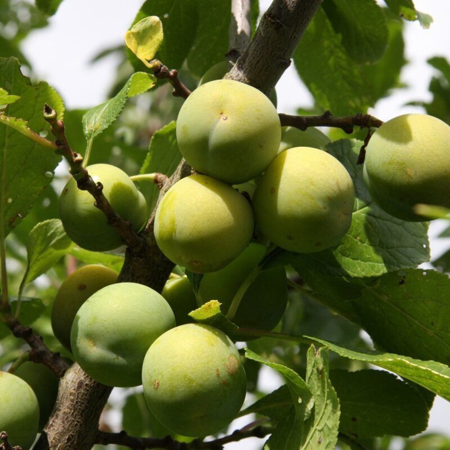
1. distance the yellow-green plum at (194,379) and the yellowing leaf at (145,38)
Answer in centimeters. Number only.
13.0
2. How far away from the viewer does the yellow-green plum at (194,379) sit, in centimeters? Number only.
32.5
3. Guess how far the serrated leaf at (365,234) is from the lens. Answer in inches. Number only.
15.1
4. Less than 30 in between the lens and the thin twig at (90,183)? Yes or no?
yes
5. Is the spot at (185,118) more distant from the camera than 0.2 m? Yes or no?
yes
